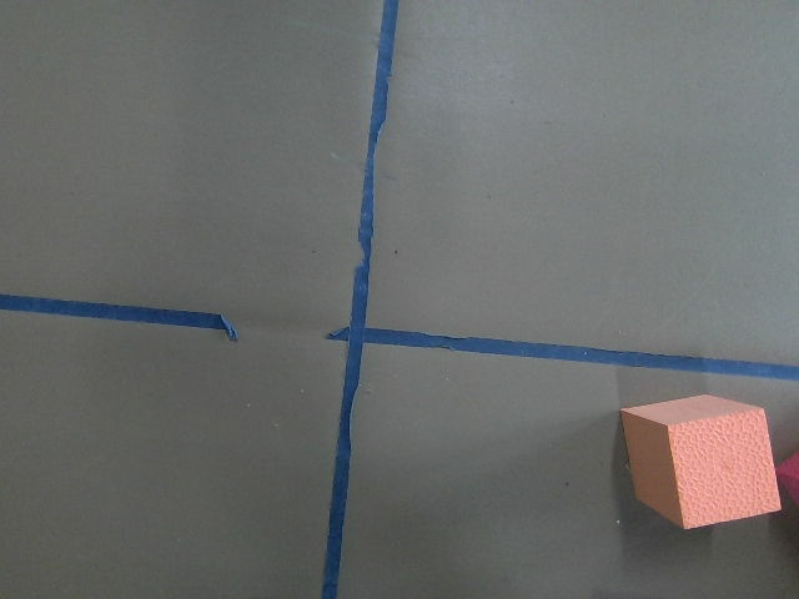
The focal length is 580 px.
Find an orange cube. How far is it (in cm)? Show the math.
Location: (700, 449)
Edge pixels: (632, 472), (771, 448)
Apparent span = √((771 - 632)² + (472 - 448)²) = 141 px
Real span ≈ 8.2 cm
Distance = focal length · real span / apparent span = 580 · 8.2 / 141 = 33.7 cm
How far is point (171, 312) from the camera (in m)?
0.38
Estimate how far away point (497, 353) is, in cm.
38.6
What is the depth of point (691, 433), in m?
0.33
